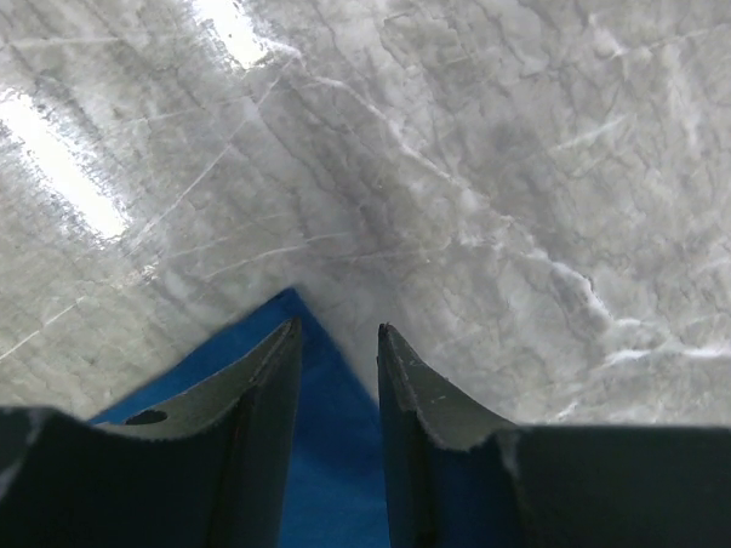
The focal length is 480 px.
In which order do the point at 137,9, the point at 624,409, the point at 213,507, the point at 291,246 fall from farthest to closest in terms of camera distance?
the point at 624,409, the point at 291,246, the point at 137,9, the point at 213,507

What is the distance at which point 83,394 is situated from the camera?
16.0cm

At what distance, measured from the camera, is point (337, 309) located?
167 mm

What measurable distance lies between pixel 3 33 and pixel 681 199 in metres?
0.23

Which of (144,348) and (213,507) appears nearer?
(213,507)

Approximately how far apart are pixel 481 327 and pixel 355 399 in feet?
0.18

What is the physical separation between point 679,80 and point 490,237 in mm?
83

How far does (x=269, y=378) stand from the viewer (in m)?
0.10

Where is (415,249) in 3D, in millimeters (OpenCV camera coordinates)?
(17, -9, 166)

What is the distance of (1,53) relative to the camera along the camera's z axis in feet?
0.41

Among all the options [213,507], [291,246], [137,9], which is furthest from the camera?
[291,246]

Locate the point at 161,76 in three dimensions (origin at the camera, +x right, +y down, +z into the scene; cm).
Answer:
(-5.8, -5.6, 13.4)

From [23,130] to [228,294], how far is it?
7.4 cm

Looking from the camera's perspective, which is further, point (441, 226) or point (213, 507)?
point (441, 226)

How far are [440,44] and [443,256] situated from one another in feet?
0.22

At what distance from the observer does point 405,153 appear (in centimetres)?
15.4

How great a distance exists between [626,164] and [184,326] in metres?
0.17

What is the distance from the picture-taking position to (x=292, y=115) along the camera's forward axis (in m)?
0.14

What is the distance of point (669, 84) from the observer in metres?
0.16

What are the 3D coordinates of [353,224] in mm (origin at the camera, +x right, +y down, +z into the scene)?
(-4, -16, 158)

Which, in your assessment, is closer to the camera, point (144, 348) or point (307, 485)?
point (144, 348)

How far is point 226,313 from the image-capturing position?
160mm

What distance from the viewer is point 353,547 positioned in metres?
0.20
